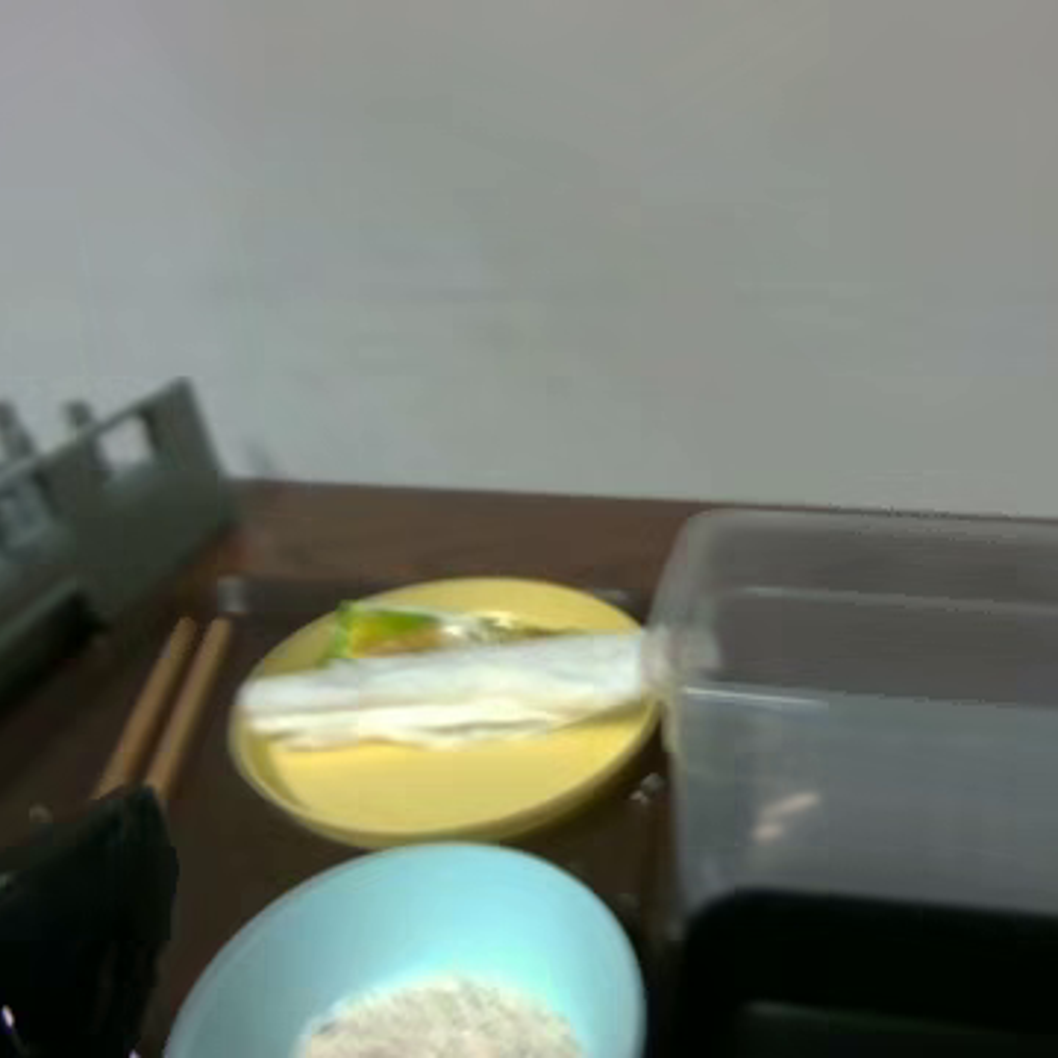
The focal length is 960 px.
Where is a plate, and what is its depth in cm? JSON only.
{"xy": [377, 794], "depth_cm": 38.7}
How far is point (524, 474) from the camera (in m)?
0.66
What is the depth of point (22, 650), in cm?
46.0
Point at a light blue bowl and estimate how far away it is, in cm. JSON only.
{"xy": [427, 909], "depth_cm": 30.6}
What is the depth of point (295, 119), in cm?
59.5
